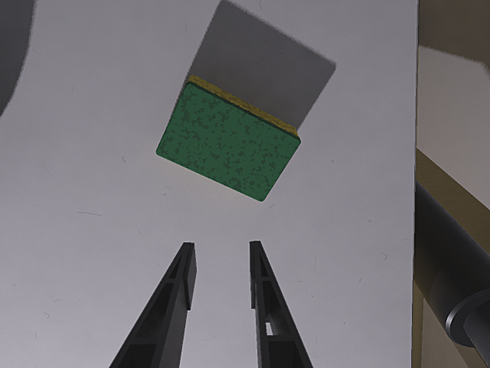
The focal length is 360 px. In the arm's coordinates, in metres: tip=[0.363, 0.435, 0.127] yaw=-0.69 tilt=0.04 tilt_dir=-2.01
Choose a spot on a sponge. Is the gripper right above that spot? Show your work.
Sponge: at (227, 139)
Where the gripper would land: (227, 155)
Error right in the picture ≈ 0.001 m
Error up in the picture ≈ 0.013 m
Picture right, in the arm's axes = (cos(yaw), sin(yaw)) = (cos(-0.69), sin(-0.69)) = (0.771, -0.637)
Picture up, in the arm's axes = (-sin(yaw), cos(yaw)) = (0.637, 0.771)
Move = error right × picture right + error up × picture up = 0.001 × (0.771, -0.637) + 0.013 × (0.637, 0.771) = (0.009, 0.009) m
New position = tip + move = (0.363, 0.435) + (0.009, 0.009) = (0.372, 0.444) m
Length of the move = √(0.009² + 0.009²) = 0.013 m
Lined up (within 0.02 m)? 0.013 < 0.02, so yes
